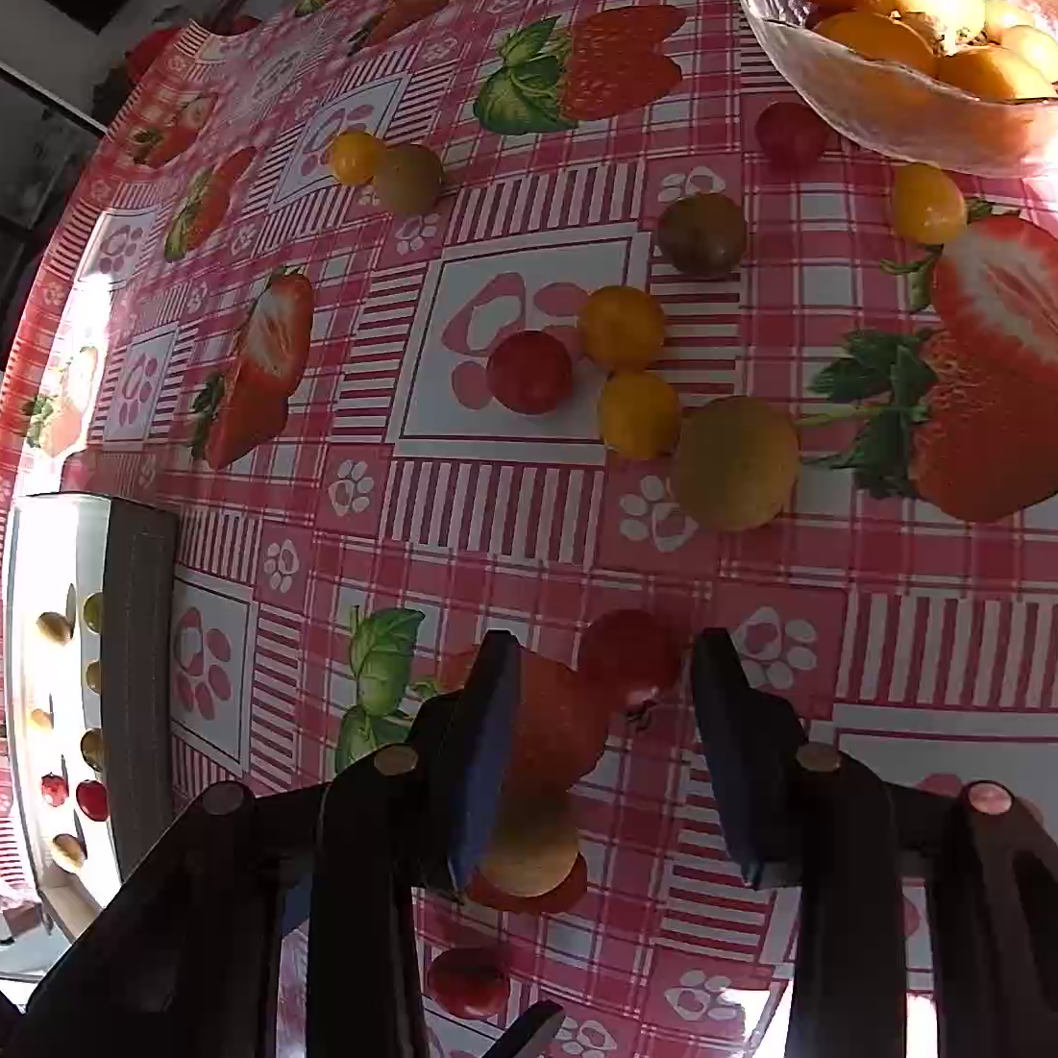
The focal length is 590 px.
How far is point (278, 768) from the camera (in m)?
0.165
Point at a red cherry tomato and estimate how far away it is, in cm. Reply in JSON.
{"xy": [529, 370], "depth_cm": 14.0}
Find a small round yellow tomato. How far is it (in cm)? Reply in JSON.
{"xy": [924, 196], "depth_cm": 11.3}
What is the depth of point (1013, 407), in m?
0.112
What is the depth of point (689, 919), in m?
0.115
